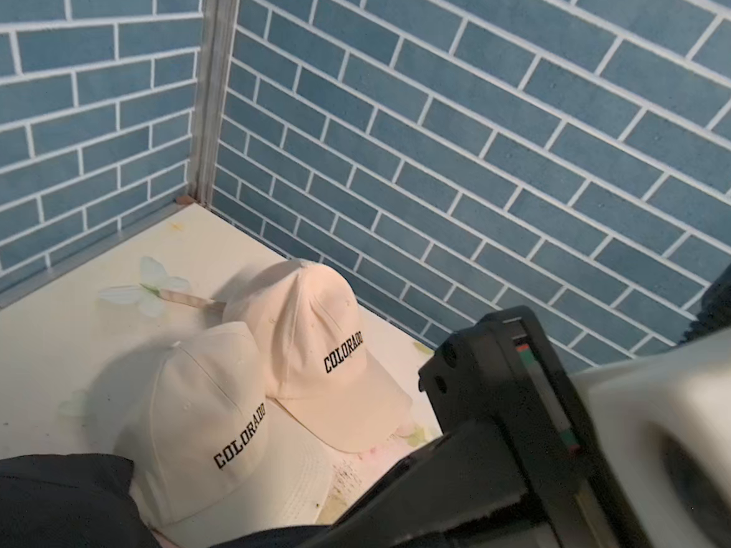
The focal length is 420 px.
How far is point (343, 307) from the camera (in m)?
0.538
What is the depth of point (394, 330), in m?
0.678
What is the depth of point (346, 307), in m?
0.542
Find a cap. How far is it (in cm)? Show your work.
Position in the image: (327, 380)
Edge pixels: (268, 268), (369, 448)
Size in the image = sqrt((369 - 268)**2 + (448 - 268)**2) = 206 px
Physical size ~ 24.5 cm
Depth = focal length * physical size / size in the image = 420 * 24.5 / 206 = 50.0 cm
